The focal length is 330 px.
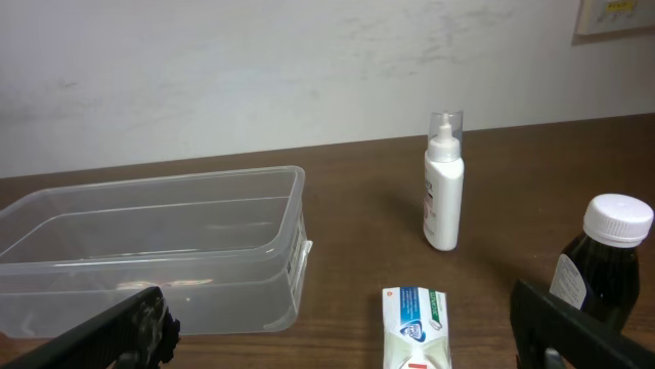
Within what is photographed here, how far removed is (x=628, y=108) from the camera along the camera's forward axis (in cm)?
55.4

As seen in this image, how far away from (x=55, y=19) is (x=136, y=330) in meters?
0.704

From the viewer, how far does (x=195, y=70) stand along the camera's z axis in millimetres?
578

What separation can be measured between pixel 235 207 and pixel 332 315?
16.2 centimetres

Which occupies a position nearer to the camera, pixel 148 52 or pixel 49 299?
pixel 49 299

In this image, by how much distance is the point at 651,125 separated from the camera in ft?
1.718

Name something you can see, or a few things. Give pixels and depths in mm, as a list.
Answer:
- dark bottle (600, 260): 206 mm
- toothpaste box (416, 327): 235 mm

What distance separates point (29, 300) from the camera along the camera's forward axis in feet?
0.960

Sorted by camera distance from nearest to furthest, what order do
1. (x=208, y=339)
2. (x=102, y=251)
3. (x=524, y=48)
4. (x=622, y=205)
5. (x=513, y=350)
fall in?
(x=513, y=350), (x=622, y=205), (x=208, y=339), (x=102, y=251), (x=524, y=48)

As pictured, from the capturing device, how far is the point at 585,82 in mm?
540

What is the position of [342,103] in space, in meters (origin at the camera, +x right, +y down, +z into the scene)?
(0.031, -0.142, 0.589)

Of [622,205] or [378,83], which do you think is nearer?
[622,205]

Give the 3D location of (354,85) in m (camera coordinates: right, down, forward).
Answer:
(0.052, -0.168, 0.572)

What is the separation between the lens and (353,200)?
45.0 centimetres

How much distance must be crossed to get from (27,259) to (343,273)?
333mm

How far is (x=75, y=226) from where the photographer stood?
389mm

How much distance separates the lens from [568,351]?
6.7 centimetres

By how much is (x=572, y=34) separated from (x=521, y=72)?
84 mm
